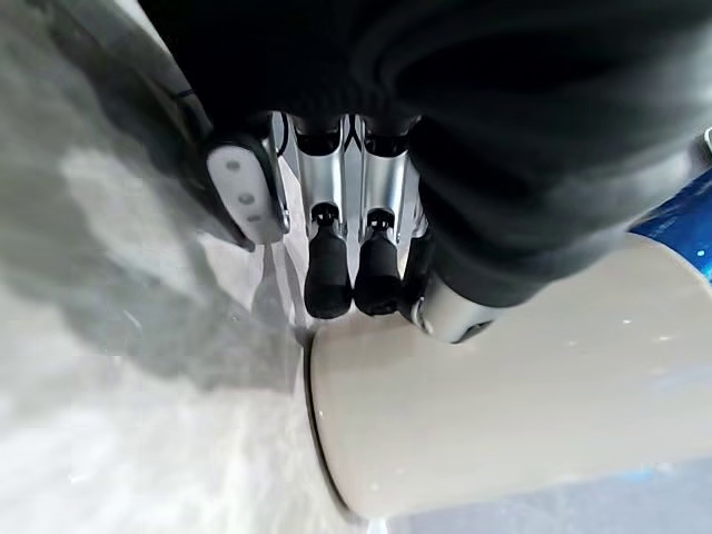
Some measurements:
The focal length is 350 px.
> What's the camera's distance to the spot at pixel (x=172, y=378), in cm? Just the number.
7.0
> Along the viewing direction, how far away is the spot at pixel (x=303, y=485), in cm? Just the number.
12.0
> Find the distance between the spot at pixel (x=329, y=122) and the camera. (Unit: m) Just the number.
0.098
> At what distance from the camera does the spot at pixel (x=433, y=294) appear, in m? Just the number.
0.095
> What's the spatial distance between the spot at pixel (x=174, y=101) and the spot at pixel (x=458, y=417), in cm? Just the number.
14.3
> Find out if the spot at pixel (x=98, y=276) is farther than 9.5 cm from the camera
no
